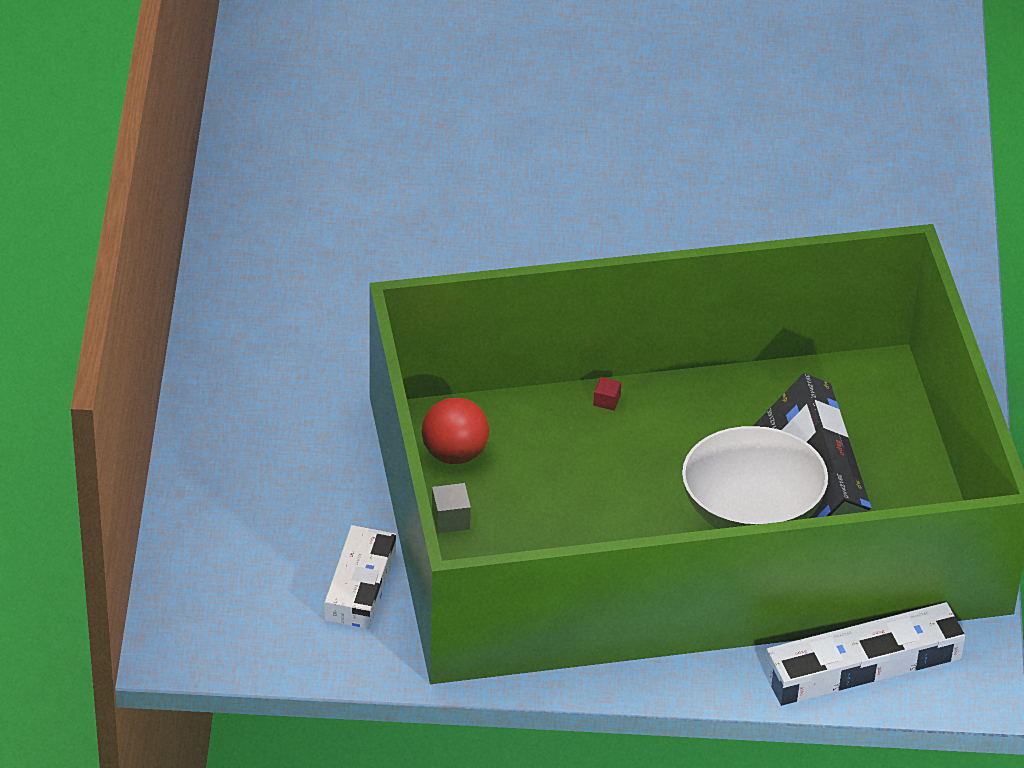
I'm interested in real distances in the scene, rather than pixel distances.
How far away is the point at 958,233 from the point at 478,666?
0.844 metres

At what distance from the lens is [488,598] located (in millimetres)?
3718

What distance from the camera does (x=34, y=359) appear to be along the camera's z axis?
17.576ft

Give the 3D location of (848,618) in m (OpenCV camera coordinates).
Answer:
(0.337, 0.235, 3.839)

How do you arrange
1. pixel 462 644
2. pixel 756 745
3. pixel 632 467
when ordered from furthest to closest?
pixel 756 745 → pixel 632 467 → pixel 462 644

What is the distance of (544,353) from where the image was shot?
4052 mm

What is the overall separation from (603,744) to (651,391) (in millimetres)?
942

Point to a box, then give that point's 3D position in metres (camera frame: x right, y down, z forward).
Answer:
(864, 653), at (0.349, 0.267, 3.790)

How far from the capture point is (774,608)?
12.489 feet

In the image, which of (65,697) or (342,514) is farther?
(65,697)

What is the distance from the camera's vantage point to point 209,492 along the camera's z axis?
3.968 metres

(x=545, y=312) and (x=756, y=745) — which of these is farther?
(x=756, y=745)

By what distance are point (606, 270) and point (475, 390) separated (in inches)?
8.20

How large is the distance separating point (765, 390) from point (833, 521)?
379 mm

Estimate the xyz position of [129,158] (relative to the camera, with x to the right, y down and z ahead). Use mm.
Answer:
(-371, -219, 3715)

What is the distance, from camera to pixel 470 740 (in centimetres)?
490.5

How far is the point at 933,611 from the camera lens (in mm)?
3830

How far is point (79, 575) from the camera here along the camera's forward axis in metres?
5.082
